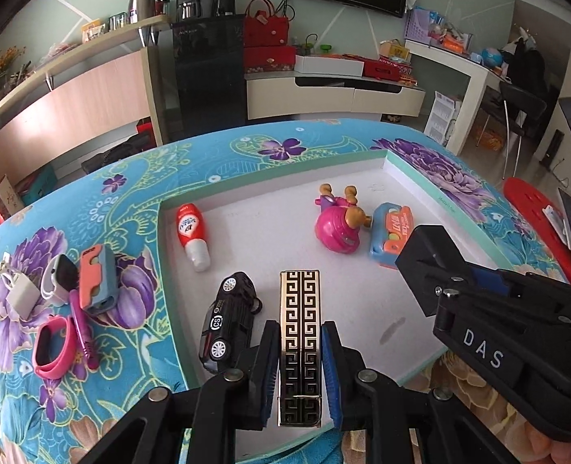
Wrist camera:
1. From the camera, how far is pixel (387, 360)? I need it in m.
0.150
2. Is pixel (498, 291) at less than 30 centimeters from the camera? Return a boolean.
True
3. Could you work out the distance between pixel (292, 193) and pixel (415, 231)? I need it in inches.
6.1
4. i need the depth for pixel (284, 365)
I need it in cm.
10.0
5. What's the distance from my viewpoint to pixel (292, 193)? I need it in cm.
27.5
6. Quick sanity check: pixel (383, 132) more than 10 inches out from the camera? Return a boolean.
True
